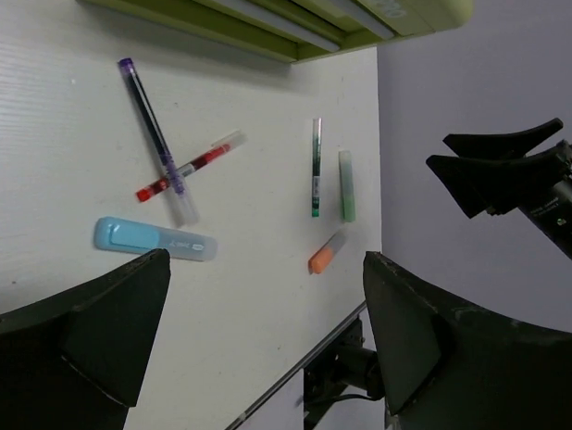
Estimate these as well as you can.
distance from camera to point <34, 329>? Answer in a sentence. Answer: Point <34, 329> sits about 6.8 centimeters away.
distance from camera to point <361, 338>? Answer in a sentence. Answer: Point <361, 338> sits about 68.8 centimeters away.
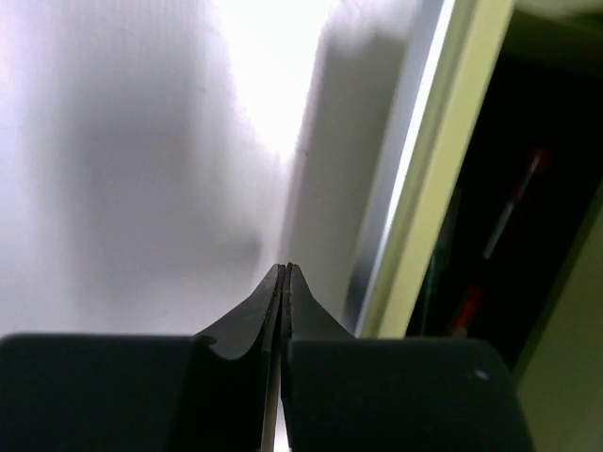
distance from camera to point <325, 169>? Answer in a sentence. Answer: Point <325, 169> sits about 18.6 centimeters away.
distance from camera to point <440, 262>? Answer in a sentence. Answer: Point <440, 262> sits about 18.6 centimeters away.
